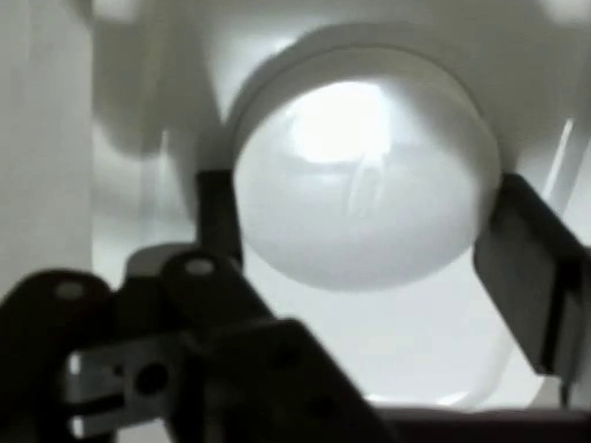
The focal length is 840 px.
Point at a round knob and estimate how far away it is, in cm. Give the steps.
Position in the image: (367, 169)
Endpoints: (234, 186), (498, 150)
Apparent size = √((498 - 234)² + (186 - 150)²) = 266 px
Actual size ≈ 4.9 cm
Depth = focal length · actual size / apparent size = 840 · 4.9 / 266 = 15.5 cm
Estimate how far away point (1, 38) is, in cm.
29.5
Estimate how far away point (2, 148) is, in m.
0.32
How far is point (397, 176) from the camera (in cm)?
15.7
